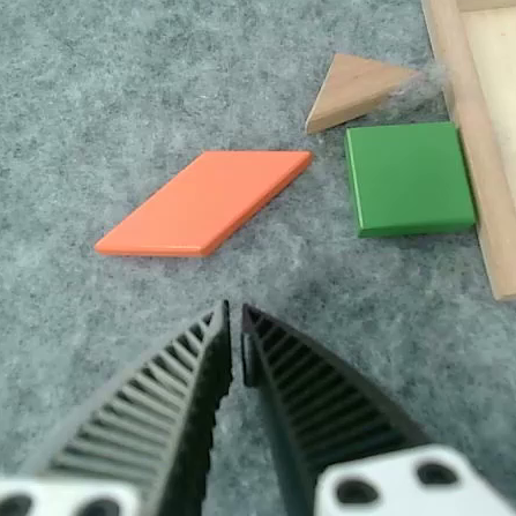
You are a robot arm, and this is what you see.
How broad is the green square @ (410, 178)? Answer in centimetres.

3.4 centimetres

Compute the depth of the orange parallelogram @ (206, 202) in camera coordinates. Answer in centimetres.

15.8 centimetres

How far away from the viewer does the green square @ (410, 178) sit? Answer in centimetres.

15.5 centimetres

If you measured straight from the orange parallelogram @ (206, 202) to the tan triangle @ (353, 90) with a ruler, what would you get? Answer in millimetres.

62 millimetres

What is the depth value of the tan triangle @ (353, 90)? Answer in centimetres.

17.3 centimetres

